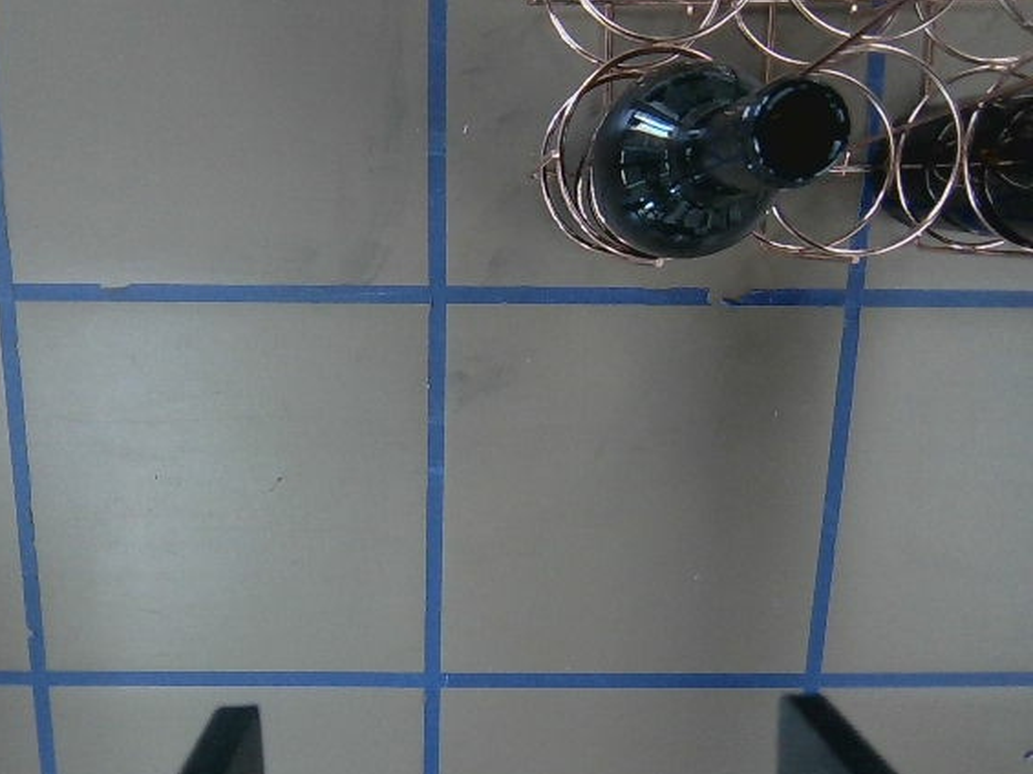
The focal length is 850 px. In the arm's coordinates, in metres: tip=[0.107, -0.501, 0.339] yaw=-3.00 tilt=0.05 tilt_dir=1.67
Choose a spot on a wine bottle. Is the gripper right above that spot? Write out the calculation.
Wine bottle: pixel (697, 149)
Going straight down, the gripper lands at: (475, 422)
Gap right in the picture ≈ 0.066 m
Gap up in the picture ≈ 0.122 m
Picture right, in the arm's axes = (cos(yaw), sin(yaw)) = (cos(-3.00), sin(-3.00)) = (-0.990, -0.141)
Picture up, in the arm's axes = (-sin(yaw), cos(yaw)) = (0.141, -0.990)
Move = gap right × picture right + gap up × picture up = 0.066 × (-0.990, -0.141) + 0.122 × (0.141, -0.990) = (-0.048, -0.130) m
New position = tip + move = (0.107, -0.501) + (-0.048, -0.130) = (0.059, -0.631) m
Length of the move = √((-0.048)² + (-0.130)²) = 0.139 m
Lined up (within 0.02 m)? 0.139 ≥ 0.02, so no
